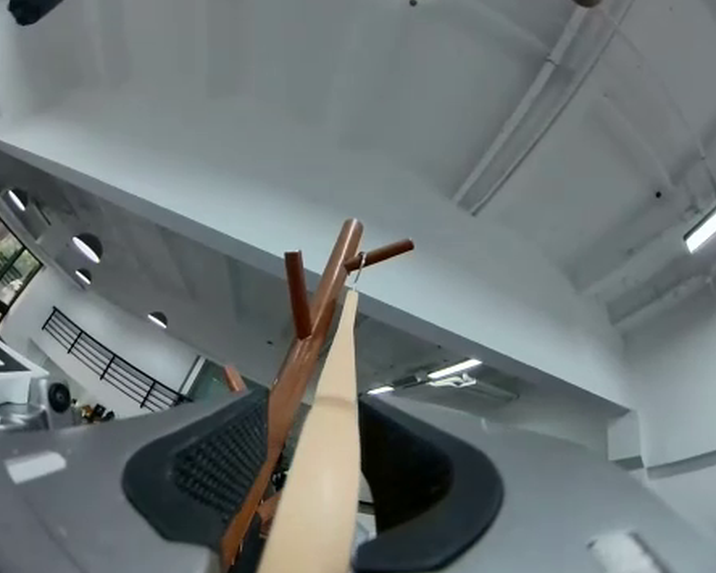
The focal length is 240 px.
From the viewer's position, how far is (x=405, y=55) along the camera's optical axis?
1.34 m

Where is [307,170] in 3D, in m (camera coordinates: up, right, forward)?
(0.873, -0.360, 1.669)

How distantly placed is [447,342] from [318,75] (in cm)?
217.0

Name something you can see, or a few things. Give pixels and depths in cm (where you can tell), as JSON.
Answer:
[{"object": "coat rack", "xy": [303, 313], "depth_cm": 23.5}, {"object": "hanger", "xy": [315, 499]}]

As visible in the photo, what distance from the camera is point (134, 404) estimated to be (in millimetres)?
4531

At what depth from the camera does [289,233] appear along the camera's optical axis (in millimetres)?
1314

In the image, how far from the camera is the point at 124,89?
4.863 ft

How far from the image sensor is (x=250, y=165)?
1.50 metres

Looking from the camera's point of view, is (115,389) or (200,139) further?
(115,389)

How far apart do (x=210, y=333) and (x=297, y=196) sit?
5914 millimetres

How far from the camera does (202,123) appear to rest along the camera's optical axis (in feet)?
5.10

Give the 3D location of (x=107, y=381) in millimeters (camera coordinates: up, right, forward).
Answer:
(-2838, -6809, 4348)

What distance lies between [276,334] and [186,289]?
2.83m

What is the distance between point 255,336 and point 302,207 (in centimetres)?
568.1

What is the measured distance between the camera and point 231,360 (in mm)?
5801

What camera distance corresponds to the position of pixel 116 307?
198.73 inches

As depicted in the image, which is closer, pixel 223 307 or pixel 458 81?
pixel 458 81
